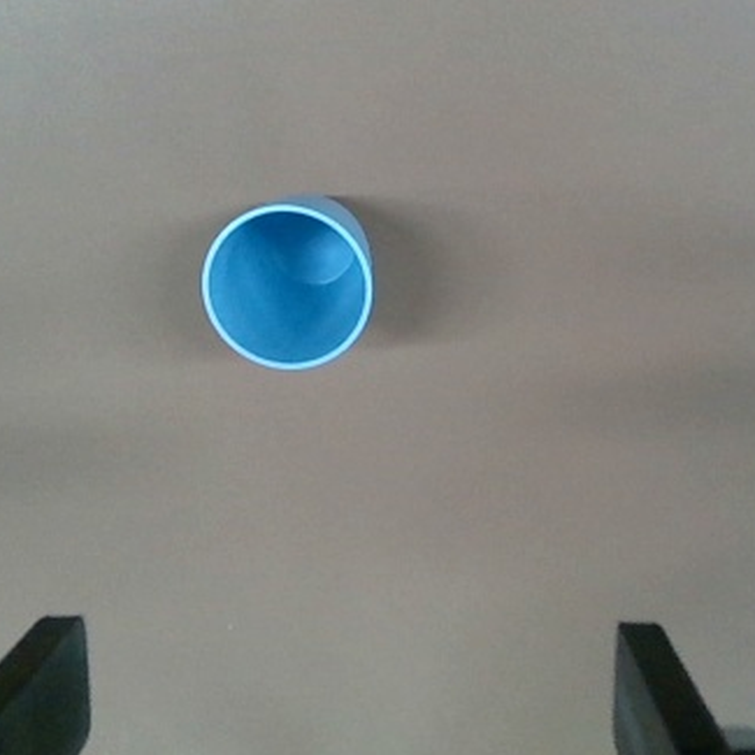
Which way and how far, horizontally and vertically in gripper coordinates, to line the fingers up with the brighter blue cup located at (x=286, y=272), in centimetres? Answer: Left: 6.2cm; up: 4.3cm.
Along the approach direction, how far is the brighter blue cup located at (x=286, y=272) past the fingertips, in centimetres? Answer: 36.6cm.
